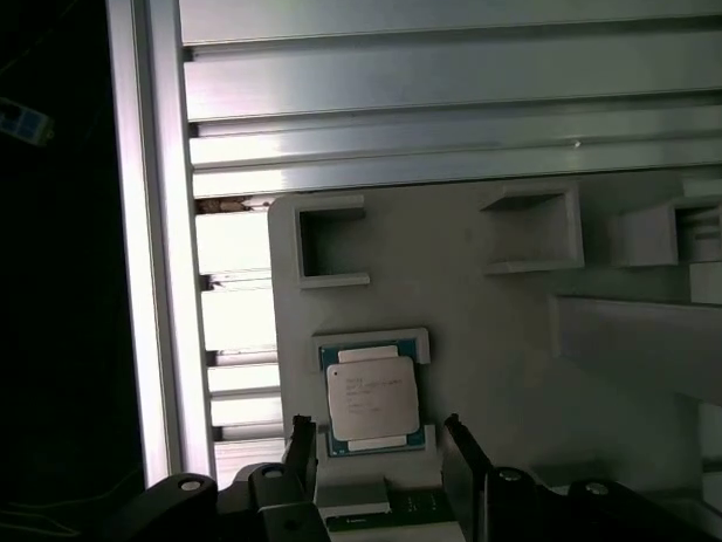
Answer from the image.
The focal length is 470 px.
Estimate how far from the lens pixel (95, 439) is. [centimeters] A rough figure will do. approx. 105 centimeters
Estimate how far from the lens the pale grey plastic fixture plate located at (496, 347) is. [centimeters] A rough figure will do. approx. 24 centimeters
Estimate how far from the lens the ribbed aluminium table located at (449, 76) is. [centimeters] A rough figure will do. approx. 25 centimeters
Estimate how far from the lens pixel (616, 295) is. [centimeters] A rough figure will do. approx. 24 centimeters
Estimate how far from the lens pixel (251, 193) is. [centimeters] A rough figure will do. approx. 24 centimeters
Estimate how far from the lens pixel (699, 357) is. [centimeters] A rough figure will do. approx. 14 centimeters
